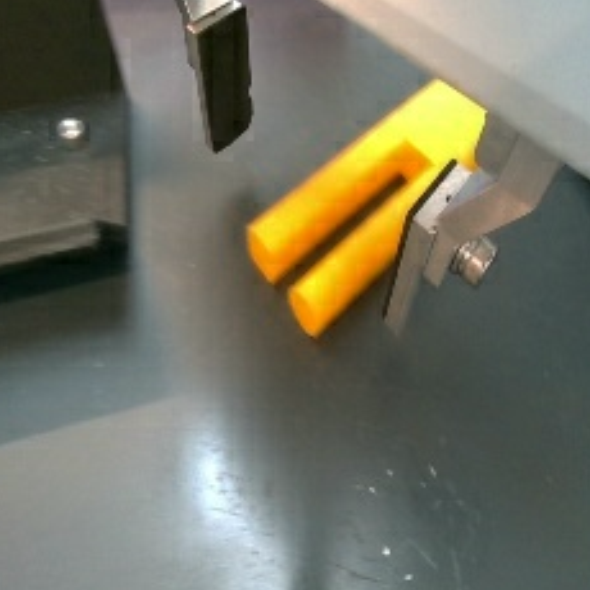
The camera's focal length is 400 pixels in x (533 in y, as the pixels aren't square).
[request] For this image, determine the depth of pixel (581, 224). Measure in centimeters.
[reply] That's 17.3 cm.
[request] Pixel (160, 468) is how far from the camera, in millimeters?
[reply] Roughly 127 mm from the viewpoint.
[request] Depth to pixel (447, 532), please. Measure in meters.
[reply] 0.121 m or so.
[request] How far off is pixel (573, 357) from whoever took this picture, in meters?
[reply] It's roughly 0.146 m from the lens.
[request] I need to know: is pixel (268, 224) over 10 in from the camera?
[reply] No.
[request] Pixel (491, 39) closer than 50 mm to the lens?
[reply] No.
